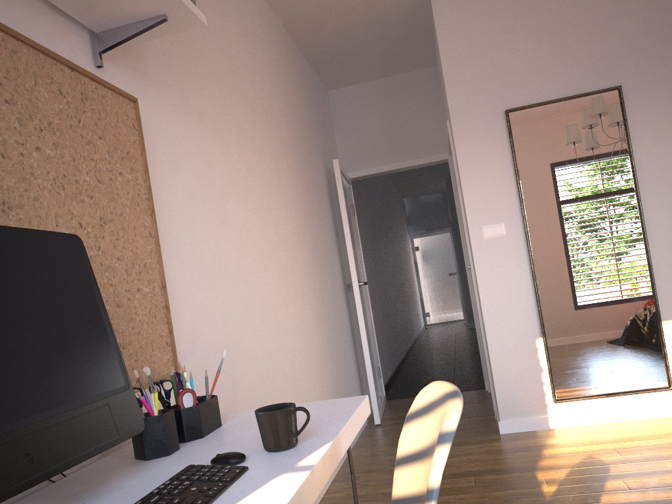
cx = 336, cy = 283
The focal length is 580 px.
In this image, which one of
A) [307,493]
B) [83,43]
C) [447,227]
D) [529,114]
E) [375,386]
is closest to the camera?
[307,493]

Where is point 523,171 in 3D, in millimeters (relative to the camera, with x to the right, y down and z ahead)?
(1173, -703, 3636)

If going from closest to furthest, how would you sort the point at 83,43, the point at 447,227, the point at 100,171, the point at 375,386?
the point at 100,171 → the point at 83,43 → the point at 375,386 → the point at 447,227

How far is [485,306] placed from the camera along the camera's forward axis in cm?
371

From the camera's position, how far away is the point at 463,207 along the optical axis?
404 cm

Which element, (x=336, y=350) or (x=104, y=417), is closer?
(x=104, y=417)

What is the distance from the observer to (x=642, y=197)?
3.51m

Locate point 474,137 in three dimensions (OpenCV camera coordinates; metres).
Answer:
(0.88, -0.93, 3.70)

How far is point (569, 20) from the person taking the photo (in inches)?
141

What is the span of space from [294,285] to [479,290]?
1.24 meters

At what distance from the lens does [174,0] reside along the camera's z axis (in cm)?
150

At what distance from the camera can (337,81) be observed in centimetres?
516

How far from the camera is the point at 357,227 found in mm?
5342

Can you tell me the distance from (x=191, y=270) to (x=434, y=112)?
3.76 m

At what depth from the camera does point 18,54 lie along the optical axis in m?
1.25

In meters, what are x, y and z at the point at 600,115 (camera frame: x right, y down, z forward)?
(1.61, -1.03, 3.54)

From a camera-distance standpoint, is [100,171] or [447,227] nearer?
[100,171]

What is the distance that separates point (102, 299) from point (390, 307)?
632 cm

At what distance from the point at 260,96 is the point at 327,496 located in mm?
2174

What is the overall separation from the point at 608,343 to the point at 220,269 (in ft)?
8.24

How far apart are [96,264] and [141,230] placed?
255mm

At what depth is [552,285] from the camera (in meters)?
3.61
